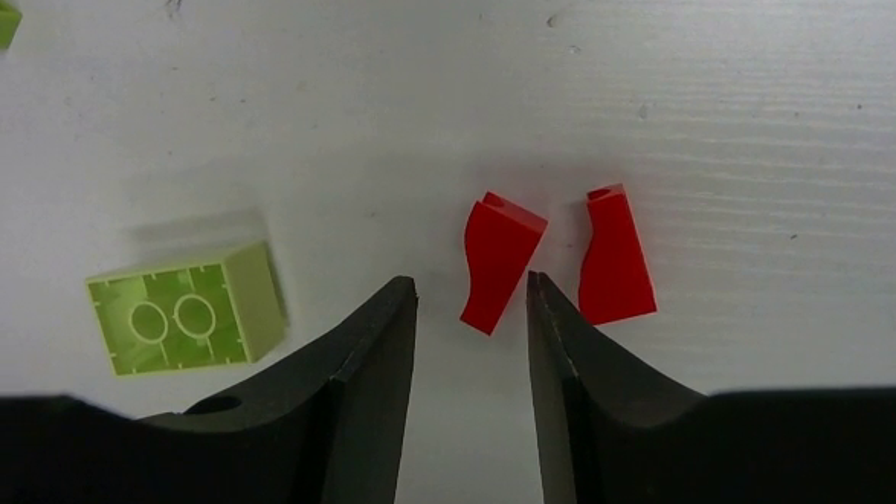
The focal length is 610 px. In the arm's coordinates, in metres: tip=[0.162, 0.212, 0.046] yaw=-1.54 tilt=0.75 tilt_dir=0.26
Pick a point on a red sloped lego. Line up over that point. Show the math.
Red sloped lego: pixel (504, 234)
Going straight down, the gripper lands at: (479, 276)
Error right in the picture ≈ 0.007 m
Error up in the picture ≈ 0.012 m
Picture right, in the arm's axes = (cos(yaw), sin(yaw)) = (cos(-1.54), sin(-1.54)) = (0.031, -1.000)
Picture up, in the arm's axes = (-sin(yaw), cos(yaw)) = (1.000, 0.031)
Move = error right × picture right + error up × picture up = 0.007 × (0.031, -1.000) + 0.012 × (1.000, 0.031) = (0.012, -0.007) m
New position = tip + move = (0.162, 0.212) + (0.012, -0.007) = (0.174, 0.205) m
Distance to move = √(0.012² + (-0.007)²) = 0.014 m
Lined up to begin with (within 0.02 m)? 0.014 < 0.02, so yes
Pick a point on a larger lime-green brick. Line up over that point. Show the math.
Larger lime-green brick: pixel (205, 310)
Going straight down, the gripper lands at: (479, 276)
Error right in the picture ≈ -0.077 m
Error up in the picture ≈ -0.012 m
Picture right, in the arm's axes = (cos(yaw), sin(yaw)) = (cos(-1.54), sin(-1.54)) = (0.031, -1.000)
Picture up, in the arm's axes = (-sin(yaw), cos(yaw)) = (1.000, 0.031)
Move = error right × picture right + error up × picture up = -0.077 × (0.031, -1.000) + (-0.012) × (1.000, 0.031) = (-0.014, 0.077) m
New position = tip + move = (0.162, 0.212) + (-0.014, 0.077) = (0.148, 0.289) m
Distance to move = √((-0.014)² + 0.077²) = 0.078 m
Lined up to begin with (within 0.02 m)? 0.078 ≥ 0.02, so no
